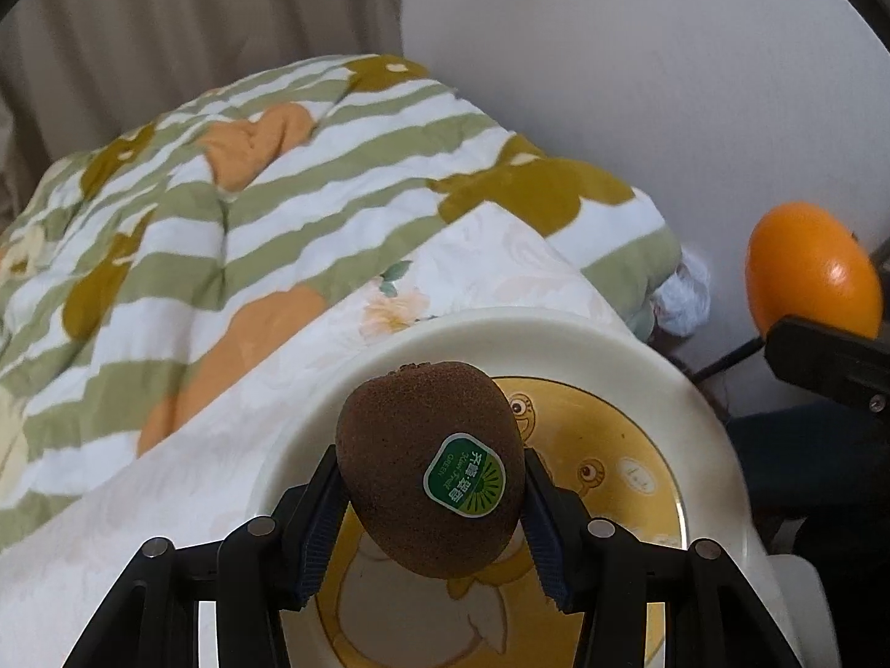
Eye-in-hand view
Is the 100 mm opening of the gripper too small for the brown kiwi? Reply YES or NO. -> NO
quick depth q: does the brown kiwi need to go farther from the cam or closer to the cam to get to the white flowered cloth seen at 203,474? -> farther
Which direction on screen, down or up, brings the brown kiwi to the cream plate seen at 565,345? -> up
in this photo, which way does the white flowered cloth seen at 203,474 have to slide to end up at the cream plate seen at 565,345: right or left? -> right
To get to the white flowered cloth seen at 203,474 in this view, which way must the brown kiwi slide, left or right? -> left
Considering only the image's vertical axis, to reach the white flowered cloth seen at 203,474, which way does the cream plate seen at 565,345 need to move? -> down
